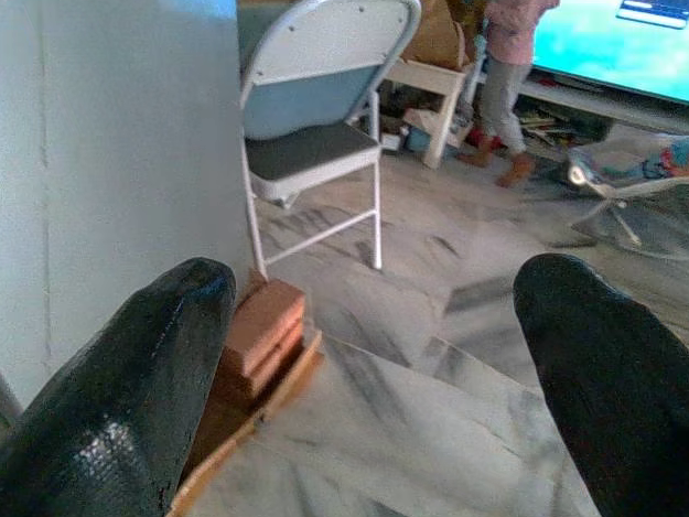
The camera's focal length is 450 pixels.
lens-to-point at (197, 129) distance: 591 millimeters
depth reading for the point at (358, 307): 1195 millimeters
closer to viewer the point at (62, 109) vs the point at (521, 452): the point at (62, 109)
